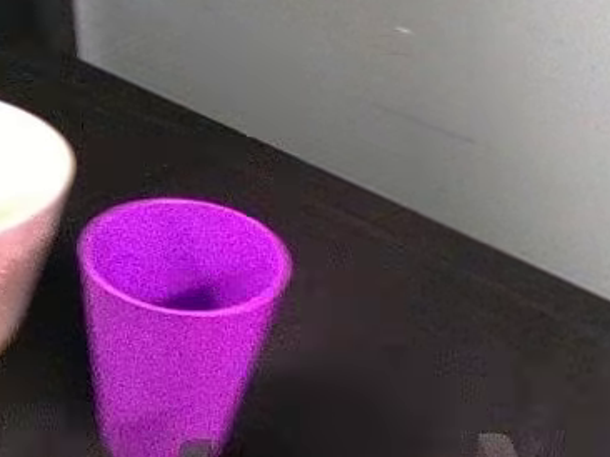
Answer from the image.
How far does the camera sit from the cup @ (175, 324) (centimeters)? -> 18.4 cm
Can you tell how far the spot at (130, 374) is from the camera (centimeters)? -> 20.5 cm
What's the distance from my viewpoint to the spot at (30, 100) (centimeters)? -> 47.1 cm
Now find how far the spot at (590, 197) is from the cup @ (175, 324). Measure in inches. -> 23.6 in
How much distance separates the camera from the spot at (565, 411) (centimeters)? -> 31.6 cm
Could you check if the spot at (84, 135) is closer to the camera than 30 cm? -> No
